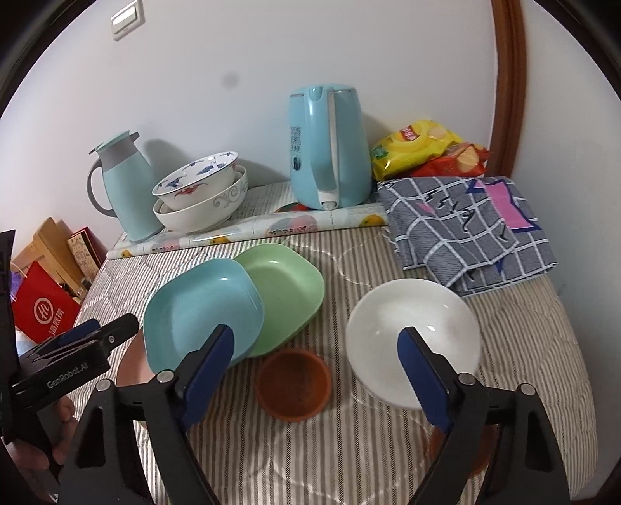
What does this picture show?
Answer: It shows a black gripper's open jaws in front of a striped, cloth-covered surface with bowls, plates, a kettle, a jug and snack bags on it.
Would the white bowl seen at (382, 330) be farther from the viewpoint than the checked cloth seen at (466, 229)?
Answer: No
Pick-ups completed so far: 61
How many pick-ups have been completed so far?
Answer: 61 pick-ups
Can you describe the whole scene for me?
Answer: A striped quilted cloth covers a surface against a plain pale wall, with blue and green dishes, a white bowl and small brown bowls laid out on it. Behind them stand a light blue jug, two stacked patterned bowls, a blue kettle, yellow and red snack bags and a folded checked cloth. The dark jaws of a gripper reach in from the bottom, and part of a hand shows at the lower left.
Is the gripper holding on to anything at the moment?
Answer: No, its jaws are open and don't appear to be holding anything.
